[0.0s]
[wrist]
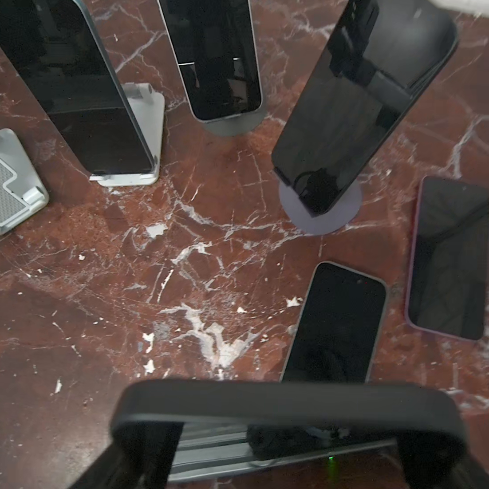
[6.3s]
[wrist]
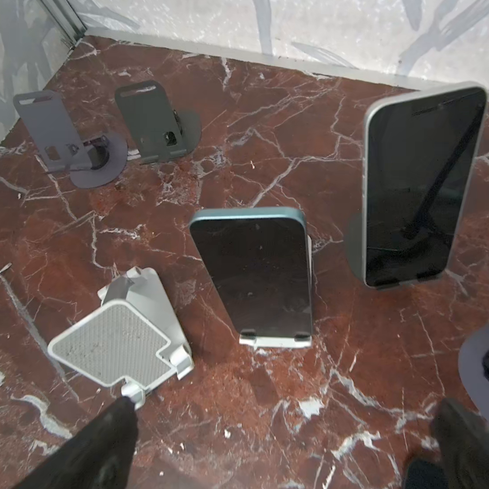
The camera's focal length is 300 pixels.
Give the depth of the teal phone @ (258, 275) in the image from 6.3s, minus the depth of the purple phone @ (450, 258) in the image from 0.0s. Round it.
-8 centimetres
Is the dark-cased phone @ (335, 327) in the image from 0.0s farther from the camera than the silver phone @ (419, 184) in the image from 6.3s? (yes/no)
Yes
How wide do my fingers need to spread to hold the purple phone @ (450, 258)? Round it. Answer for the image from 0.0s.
7 centimetres
